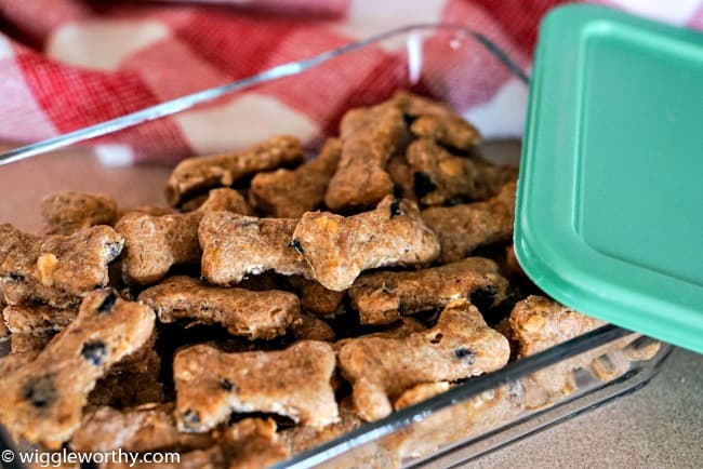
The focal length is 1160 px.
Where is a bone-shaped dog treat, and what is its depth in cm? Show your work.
Pixel: (421, 358)
Edges: (347, 379), (499, 334)
Apparent size = sqrt((499 - 347)^2 + (379 - 334)^2) = 159 px
True size: about 4.7 cm
Distance from the camera = focal length * true size / apparent size = 1160 * 4.7 / 159 = 34.3 cm
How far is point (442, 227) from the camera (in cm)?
39.6
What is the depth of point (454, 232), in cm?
39.5
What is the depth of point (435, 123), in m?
0.434
